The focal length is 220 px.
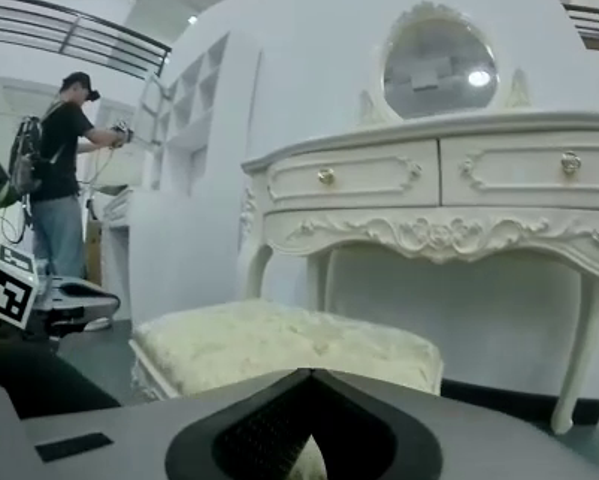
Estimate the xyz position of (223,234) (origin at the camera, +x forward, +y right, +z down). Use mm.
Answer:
(1187, -405, -34)

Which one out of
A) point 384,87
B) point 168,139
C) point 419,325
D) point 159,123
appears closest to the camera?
point 419,325

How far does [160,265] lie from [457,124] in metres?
1.131

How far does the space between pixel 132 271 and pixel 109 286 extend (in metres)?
0.813

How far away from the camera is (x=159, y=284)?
0.939 metres

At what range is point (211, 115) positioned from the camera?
3.835ft

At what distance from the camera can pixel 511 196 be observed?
252mm

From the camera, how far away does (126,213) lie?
87.4 cm

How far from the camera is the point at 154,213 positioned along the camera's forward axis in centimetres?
92.2

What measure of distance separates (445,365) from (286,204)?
728 mm

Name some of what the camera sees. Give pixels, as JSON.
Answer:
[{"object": "stool", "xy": [286, 337]}, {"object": "person", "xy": [67, 172]}]

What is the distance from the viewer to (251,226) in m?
0.591

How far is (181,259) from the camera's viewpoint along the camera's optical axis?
1.022 metres

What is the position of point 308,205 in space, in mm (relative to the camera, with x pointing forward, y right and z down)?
(456, 18, -70)

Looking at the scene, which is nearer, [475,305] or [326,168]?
[326,168]

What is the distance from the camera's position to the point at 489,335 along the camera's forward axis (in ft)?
1.728

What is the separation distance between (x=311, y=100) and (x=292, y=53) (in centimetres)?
44.9

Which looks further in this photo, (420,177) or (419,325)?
(419,325)
